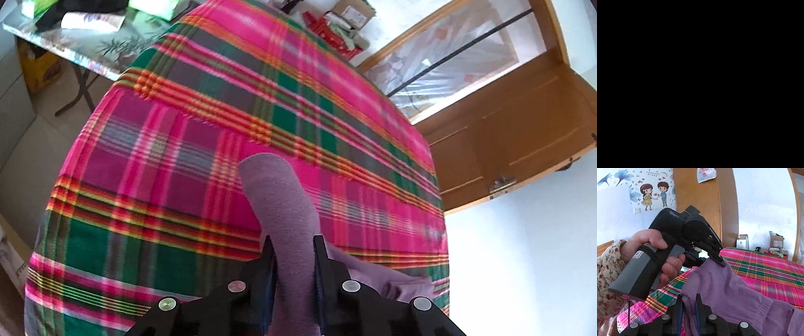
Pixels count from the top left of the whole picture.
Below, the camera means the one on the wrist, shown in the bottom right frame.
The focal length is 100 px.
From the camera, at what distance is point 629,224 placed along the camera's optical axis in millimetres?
1134

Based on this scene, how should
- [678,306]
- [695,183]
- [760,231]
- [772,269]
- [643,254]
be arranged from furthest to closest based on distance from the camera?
[760,231]
[695,183]
[772,269]
[643,254]
[678,306]

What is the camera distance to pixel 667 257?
12.7cm

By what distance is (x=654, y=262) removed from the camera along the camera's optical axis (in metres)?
0.113

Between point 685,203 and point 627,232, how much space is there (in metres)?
0.944

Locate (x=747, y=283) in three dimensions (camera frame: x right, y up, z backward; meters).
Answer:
(0.177, -0.106, -0.337)

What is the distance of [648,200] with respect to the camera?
1275 mm

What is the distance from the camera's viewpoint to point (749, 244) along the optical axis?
1.592m

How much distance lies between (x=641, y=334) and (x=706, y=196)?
1.408 meters

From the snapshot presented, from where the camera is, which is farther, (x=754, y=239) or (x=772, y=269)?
(x=754, y=239)

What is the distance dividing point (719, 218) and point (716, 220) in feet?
0.175

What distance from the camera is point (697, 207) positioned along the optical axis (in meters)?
1.346

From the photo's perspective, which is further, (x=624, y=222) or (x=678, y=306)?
(x=624, y=222)

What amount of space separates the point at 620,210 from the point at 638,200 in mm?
289

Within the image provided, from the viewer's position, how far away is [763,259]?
1.727ft

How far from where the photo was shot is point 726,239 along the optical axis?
4.576 ft

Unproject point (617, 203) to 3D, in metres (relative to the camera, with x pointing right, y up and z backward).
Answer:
(-1.051, 0.726, -0.936)
